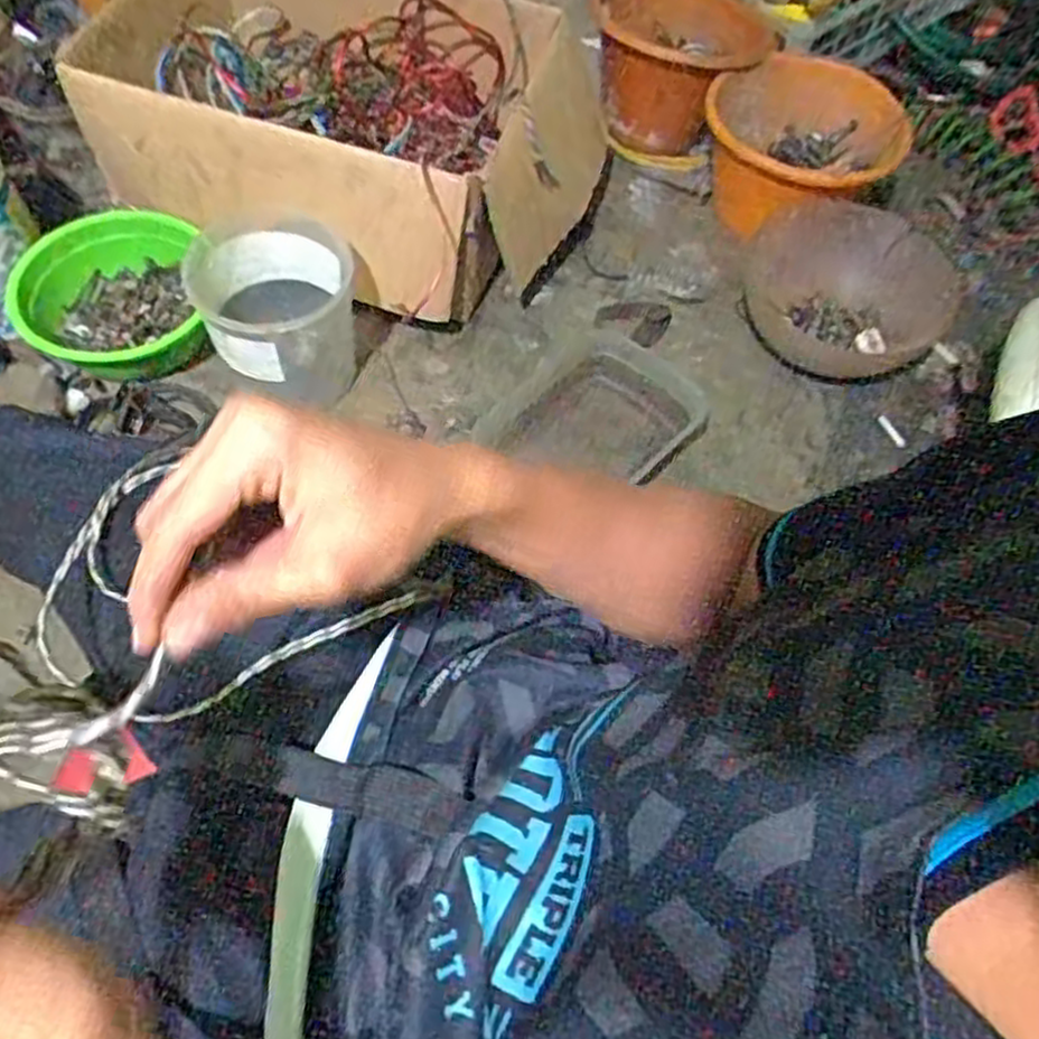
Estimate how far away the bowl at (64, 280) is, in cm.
94.8
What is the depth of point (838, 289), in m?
1.022
